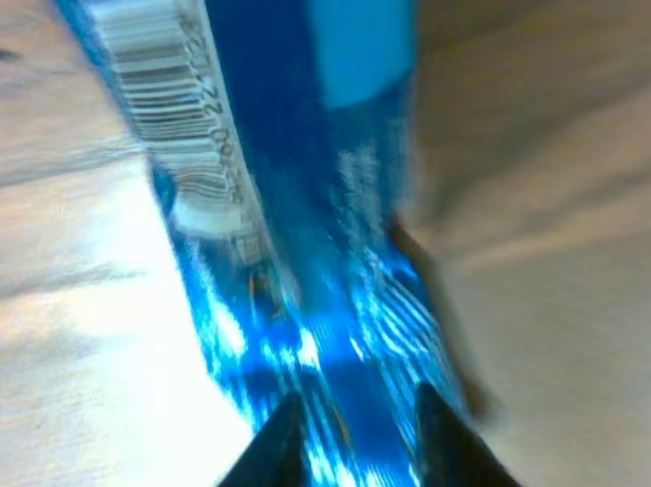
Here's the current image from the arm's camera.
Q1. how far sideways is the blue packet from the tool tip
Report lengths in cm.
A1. left 1.7 centimeters

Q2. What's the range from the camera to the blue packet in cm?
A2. 8.8 centimeters

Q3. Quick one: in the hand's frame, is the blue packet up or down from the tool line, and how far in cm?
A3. up 6.4 centimeters

